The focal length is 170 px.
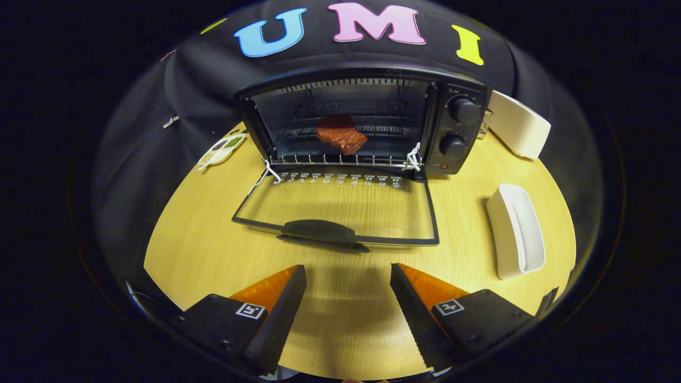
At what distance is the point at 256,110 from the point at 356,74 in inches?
6.04

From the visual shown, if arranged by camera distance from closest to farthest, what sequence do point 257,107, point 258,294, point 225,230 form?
point 258,294 → point 257,107 → point 225,230

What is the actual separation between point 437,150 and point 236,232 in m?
0.342

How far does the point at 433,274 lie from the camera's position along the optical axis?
0.568ft

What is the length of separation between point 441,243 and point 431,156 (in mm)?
137

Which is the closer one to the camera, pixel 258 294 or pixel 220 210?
pixel 258 294

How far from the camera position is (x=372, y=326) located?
0.462 ft

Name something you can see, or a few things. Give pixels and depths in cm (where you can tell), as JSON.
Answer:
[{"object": "wire rack", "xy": [340, 158]}, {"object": "black toaster oven", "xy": [457, 127], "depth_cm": 16.9}, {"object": "wooden table", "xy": [202, 239], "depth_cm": 24.7}, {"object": "white oblong dish", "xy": [516, 231]}]

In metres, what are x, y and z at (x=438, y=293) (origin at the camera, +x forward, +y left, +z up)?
(0.084, -0.060, -0.070)

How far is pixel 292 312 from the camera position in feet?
0.298

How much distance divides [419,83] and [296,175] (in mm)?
258

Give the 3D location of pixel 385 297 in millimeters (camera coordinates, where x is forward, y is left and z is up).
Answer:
(163, -46, -127)

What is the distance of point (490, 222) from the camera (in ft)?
0.652

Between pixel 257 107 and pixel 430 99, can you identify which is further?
pixel 257 107

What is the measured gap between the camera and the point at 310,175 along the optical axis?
0.299 m

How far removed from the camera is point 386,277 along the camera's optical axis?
0.179 m

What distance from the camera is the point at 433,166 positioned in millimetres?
235

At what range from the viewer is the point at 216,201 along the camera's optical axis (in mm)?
302
